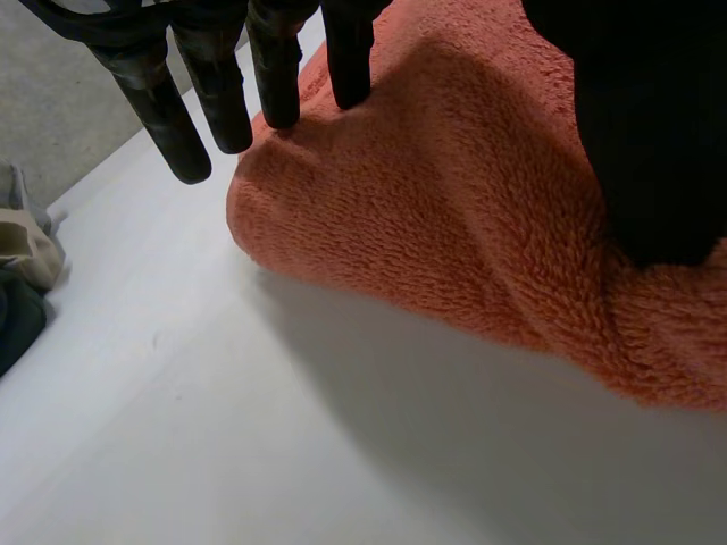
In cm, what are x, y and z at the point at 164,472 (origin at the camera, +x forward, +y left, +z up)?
(15.5, 7.0, -6.9)

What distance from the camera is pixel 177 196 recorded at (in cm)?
33.1

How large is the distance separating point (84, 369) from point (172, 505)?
0.119m

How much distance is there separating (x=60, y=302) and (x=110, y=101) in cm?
41.1

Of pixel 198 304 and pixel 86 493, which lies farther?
pixel 198 304

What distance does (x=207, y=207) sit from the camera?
0.290 m

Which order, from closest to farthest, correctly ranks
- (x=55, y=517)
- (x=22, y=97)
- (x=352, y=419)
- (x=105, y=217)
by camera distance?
1. (x=352, y=419)
2. (x=55, y=517)
3. (x=105, y=217)
4. (x=22, y=97)

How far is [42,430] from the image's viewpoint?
0.207 metres

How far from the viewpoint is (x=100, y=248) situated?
342 millimetres

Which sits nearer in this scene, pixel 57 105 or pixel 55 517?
pixel 55 517

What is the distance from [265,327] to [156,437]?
0.189 ft

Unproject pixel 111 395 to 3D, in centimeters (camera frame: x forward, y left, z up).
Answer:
(20.0, 11.4, -5.4)

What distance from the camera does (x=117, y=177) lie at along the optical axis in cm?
47.8

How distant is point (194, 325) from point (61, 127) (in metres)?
0.539

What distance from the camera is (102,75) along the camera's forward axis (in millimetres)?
584

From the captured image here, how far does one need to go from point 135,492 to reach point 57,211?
49.1 centimetres

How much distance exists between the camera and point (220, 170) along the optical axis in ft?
1.051

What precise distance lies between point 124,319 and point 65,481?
3.51 inches

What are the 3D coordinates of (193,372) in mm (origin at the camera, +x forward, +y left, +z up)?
(183, 70, -40)

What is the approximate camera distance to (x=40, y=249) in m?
0.319

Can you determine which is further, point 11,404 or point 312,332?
point 11,404

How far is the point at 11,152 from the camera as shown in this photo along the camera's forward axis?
1.841ft

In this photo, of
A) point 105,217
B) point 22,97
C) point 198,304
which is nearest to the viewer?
point 198,304
